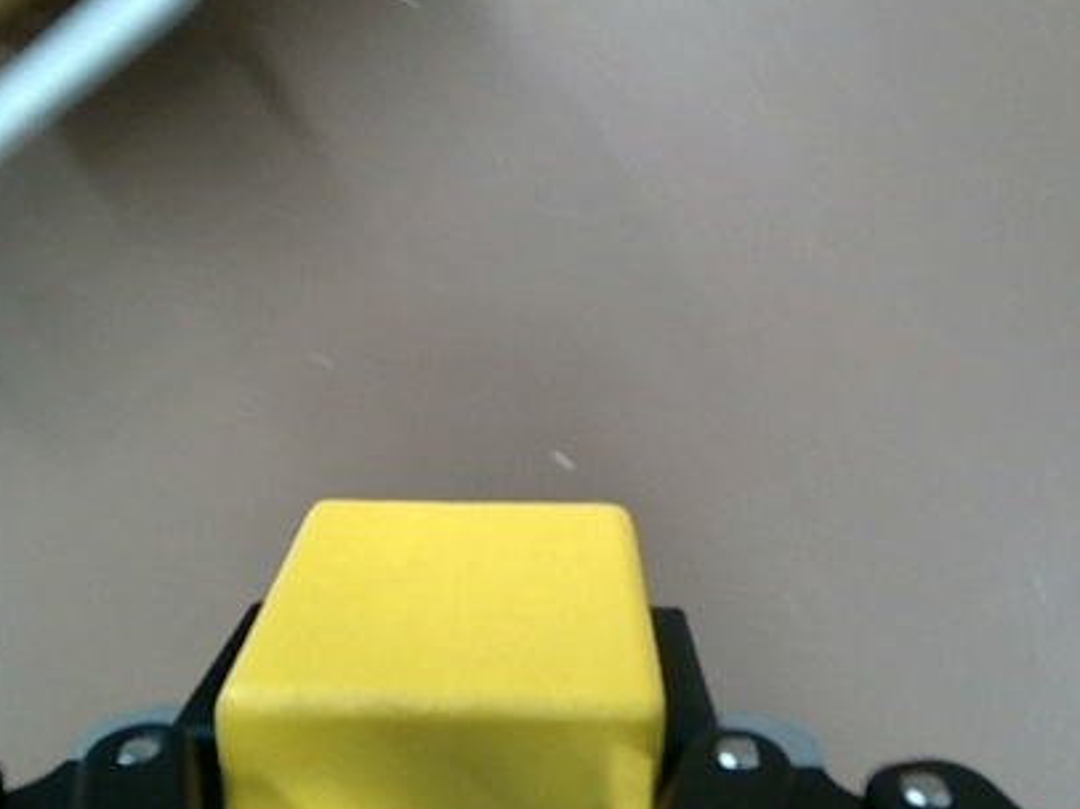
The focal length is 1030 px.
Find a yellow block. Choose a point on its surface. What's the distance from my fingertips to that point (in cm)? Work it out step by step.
Where the fingertips would meet: pixel (473, 663), depth: about 16.4 cm
Yellow block: pixel (442, 703), depth: about 11.4 cm
Forward = object depth - fingertip depth = 11.4 - 16.4 = -5.0 cm
Right of the fingertips: about 0.0 cm
Down from the fingertips: about -1.4 cm
Total distance = sqrt(forward^2 + right^2 + down^2) = sqrt((-5.0)^2 + 0.0^2 + (-1.4)^2) = 5.2 cm
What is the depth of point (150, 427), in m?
0.415
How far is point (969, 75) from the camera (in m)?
0.376
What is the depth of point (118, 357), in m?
0.413
